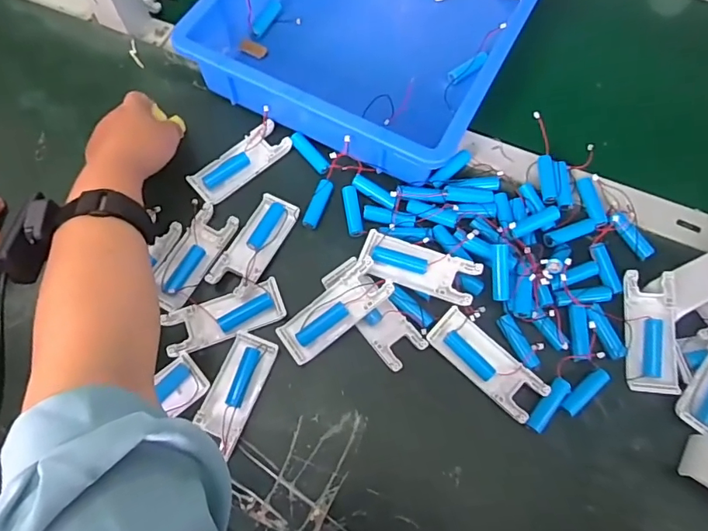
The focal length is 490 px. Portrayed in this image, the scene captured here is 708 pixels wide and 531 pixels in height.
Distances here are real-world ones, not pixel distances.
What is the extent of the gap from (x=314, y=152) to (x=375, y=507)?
328 millimetres

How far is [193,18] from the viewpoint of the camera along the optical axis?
46.2cm

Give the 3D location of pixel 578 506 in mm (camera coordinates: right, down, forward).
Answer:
(181, 194, 392)

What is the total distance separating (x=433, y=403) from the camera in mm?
414

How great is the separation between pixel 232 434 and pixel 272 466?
0.139 feet

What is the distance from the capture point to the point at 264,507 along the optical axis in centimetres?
38.6

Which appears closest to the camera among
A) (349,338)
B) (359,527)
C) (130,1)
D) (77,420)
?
(77,420)

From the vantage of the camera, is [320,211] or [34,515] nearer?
[34,515]

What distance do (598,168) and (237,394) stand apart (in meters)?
1.661

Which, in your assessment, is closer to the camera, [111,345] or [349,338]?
[111,345]

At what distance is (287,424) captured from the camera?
0.410 meters

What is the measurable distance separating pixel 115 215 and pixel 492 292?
31.7cm

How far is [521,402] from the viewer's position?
41.2cm

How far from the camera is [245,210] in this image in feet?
1.562

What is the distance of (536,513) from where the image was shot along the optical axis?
38.9cm

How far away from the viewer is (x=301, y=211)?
0.472 m

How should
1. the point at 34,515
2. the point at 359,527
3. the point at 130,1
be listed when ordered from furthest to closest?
the point at 130,1 > the point at 359,527 > the point at 34,515

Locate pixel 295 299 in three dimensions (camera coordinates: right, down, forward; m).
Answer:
(-0.054, 0.031, 0.446)

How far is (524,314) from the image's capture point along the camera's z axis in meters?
0.431

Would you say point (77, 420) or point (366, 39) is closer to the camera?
point (77, 420)

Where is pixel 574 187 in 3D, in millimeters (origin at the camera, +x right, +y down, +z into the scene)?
(220, -78, 488)

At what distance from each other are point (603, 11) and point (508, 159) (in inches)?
16.55

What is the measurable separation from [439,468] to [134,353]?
0.831 ft
